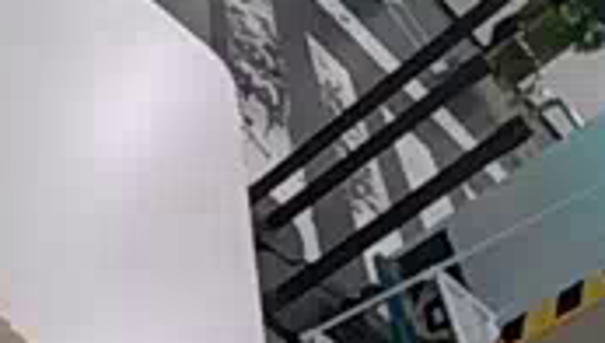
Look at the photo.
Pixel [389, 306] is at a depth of 8.6 feet.
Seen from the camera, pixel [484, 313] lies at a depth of 7.1 feet.
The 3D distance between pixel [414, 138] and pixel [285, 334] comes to 9.8 feet.
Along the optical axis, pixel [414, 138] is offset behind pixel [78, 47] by 14.6 feet.
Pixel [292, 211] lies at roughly 7.9 feet from the camera.
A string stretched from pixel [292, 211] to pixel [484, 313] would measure 2.2 feet.
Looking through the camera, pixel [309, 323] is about 7.6 feet away.
